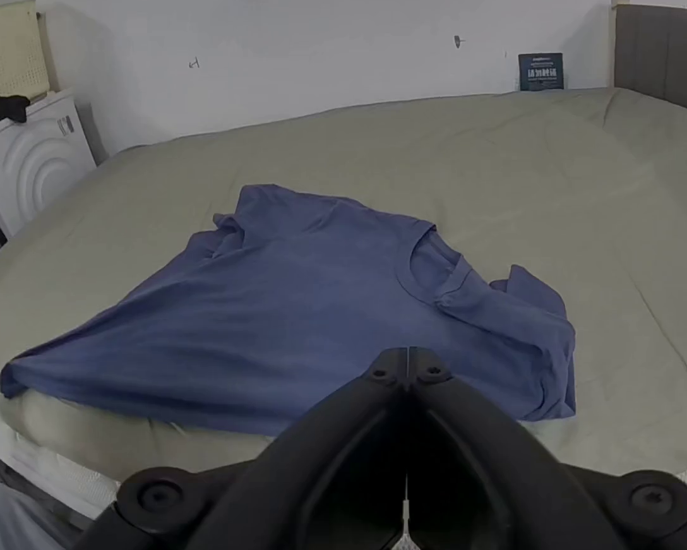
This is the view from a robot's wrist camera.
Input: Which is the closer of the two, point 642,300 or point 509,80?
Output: point 642,300
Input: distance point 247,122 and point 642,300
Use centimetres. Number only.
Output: 135.6
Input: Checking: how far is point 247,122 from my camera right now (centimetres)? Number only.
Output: 127.9
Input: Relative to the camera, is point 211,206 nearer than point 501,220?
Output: No
